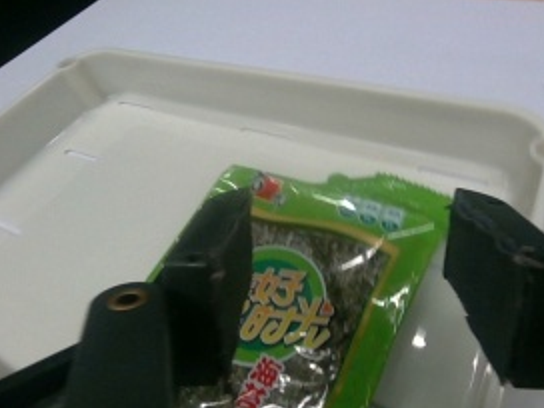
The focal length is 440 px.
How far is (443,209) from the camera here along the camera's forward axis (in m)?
0.178

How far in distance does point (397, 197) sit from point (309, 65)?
165 millimetres

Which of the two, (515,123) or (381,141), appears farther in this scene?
(381,141)

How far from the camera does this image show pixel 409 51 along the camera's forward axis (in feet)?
0.971

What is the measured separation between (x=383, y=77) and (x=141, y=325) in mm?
260

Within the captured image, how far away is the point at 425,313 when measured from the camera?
0.172m

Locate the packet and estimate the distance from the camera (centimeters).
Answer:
[325, 295], 16.6 centimeters

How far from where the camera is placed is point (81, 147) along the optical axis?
0.314m

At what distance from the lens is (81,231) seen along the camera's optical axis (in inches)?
10.15

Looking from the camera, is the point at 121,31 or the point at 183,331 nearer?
the point at 183,331

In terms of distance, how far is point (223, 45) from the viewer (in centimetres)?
36.4

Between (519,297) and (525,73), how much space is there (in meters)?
0.236

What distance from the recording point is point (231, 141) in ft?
0.907

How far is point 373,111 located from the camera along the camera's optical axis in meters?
0.224

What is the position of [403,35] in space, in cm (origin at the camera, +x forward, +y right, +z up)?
(30.9, 9.6, 12.3)

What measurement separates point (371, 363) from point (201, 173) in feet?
0.520

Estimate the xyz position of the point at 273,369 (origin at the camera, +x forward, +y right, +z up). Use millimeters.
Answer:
(154, 1, -58)

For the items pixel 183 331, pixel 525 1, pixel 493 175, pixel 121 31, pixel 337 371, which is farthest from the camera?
pixel 121 31
